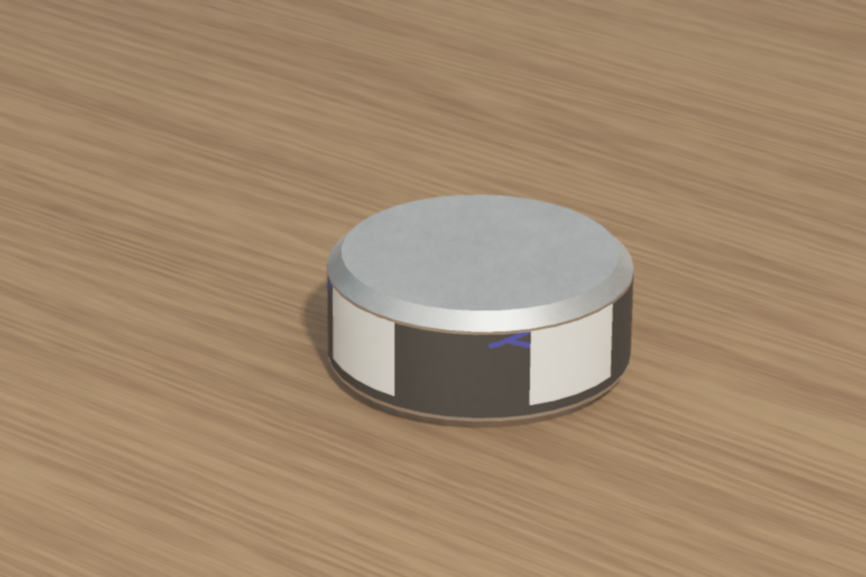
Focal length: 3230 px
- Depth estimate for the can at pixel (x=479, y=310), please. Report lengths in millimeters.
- 859 millimetres
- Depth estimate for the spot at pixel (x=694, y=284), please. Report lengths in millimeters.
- 956 millimetres
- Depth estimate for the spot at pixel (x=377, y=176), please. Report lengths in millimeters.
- 1028 millimetres
